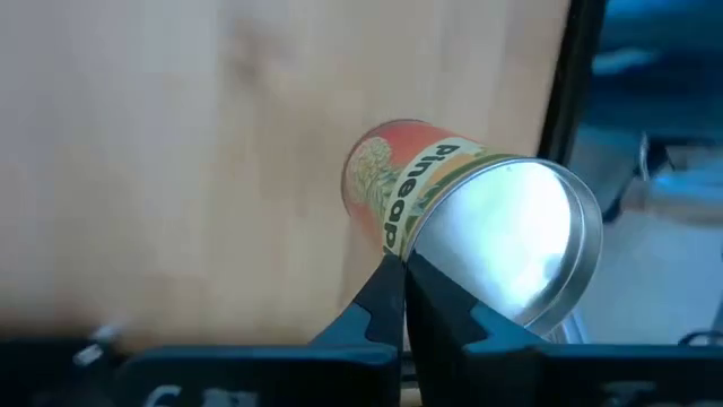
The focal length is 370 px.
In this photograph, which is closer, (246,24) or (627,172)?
(246,24)

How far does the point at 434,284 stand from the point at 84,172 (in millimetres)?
236

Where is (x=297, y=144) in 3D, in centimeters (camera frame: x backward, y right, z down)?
(-24.6, -4.5, -4.3)

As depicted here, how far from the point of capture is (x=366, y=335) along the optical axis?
0.198ft

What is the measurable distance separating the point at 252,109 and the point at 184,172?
6.0 centimetres

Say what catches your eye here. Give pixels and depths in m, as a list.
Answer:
- tipped pineapple can (469, 231): 0.123 m

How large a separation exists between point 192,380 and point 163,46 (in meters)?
0.235

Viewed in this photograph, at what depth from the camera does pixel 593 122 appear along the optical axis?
298 mm

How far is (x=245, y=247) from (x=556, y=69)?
0.269 meters

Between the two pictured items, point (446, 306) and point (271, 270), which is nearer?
point (446, 306)

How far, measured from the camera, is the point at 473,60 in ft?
0.858

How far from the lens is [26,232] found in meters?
0.221

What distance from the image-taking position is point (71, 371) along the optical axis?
0.227m

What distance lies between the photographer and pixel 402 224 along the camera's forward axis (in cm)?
10.8

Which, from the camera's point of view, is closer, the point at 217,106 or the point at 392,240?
the point at 392,240

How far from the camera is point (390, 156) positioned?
136mm

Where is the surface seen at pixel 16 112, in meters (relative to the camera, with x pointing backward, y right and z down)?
(-0.207, -0.199, -0.054)

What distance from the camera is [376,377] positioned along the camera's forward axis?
3.6cm
